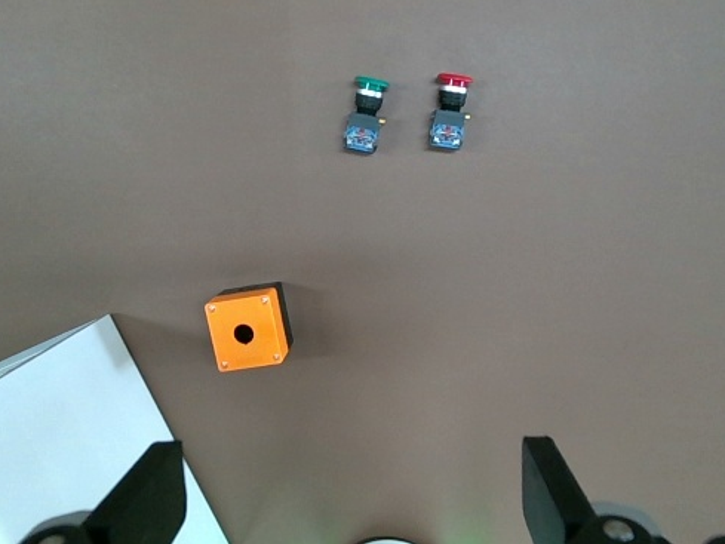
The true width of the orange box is 8.4 centimetres.
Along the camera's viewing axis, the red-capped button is 60.2 centimetres out.
